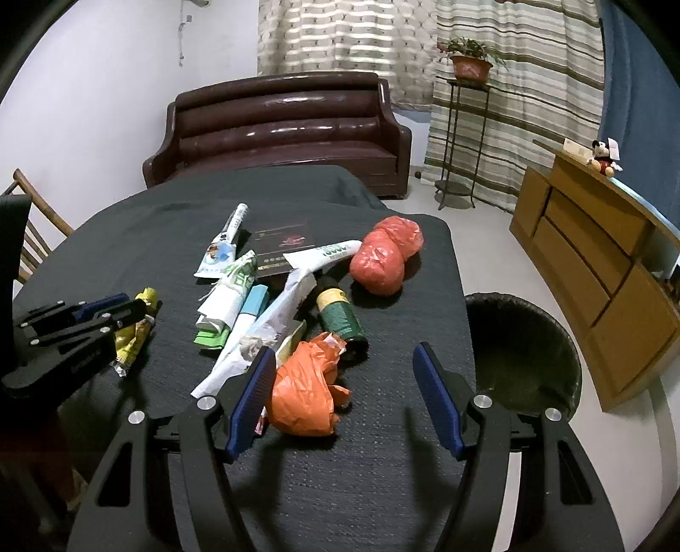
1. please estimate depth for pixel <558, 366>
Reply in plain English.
Looks like 26.3cm.
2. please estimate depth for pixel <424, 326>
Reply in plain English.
Looks like 18.6cm.
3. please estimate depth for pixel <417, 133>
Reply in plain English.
Looks like 192.4cm.
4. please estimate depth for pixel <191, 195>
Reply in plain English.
Looks like 43.1cm.
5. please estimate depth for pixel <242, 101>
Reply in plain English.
Looks like 158.2cm.
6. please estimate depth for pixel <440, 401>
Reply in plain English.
Looks like 7.6cm.
